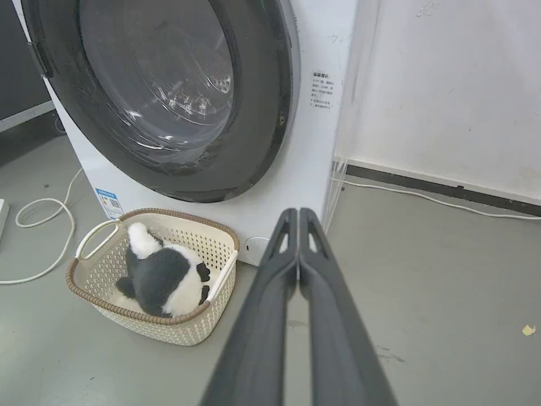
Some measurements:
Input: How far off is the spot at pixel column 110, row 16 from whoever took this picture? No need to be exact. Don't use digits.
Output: Four hundred sixty-two millimetres.
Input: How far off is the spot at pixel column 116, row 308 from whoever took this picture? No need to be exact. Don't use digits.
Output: Four hundred eighty-six millimetres.
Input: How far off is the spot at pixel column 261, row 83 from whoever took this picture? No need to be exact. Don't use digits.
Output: Three hundred sixty-three millimetres.
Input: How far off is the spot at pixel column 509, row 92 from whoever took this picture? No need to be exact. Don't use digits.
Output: Six hundred ninety-five millimetres.
